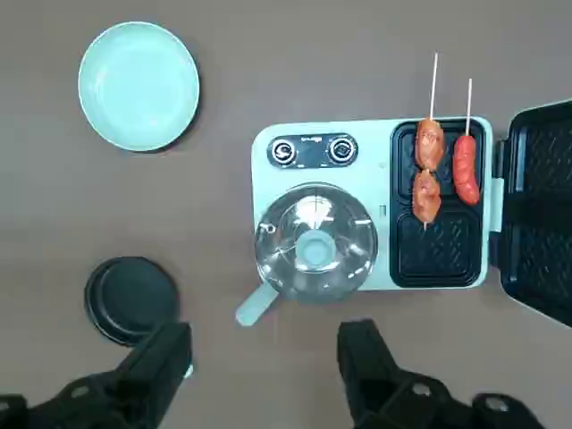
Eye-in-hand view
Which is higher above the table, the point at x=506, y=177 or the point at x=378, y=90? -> the point at x=506, y=177
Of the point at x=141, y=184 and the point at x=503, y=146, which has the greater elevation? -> the point at x=503, y=146
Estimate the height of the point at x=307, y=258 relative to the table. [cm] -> 16.7cm
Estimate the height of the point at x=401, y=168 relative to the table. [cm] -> 5.4cm
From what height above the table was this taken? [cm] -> 58.2cm
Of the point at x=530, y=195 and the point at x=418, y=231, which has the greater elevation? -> the point at x=530, y=195
